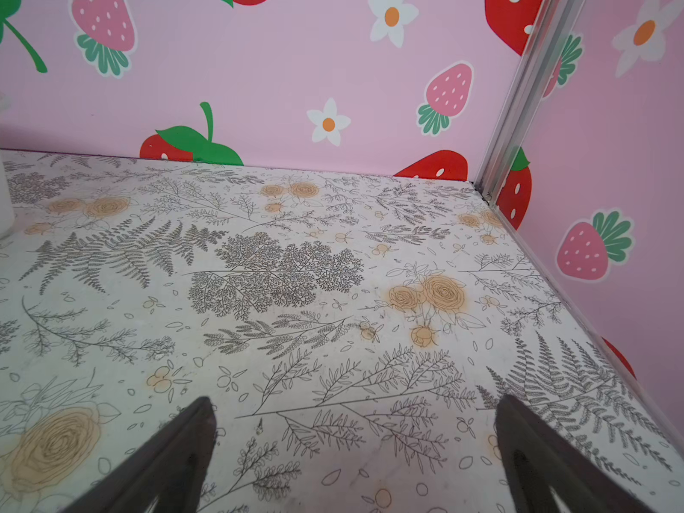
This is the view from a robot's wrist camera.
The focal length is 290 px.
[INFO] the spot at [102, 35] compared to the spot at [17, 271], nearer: The spot at [17, 271].
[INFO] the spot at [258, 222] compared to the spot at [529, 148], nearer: The spot at [258, 222].
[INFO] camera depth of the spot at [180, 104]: 0.407 m.
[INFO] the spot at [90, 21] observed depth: 0.353 m.
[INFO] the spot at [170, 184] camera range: 0.368 m.
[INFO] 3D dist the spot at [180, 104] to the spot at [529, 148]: 0.501 m.
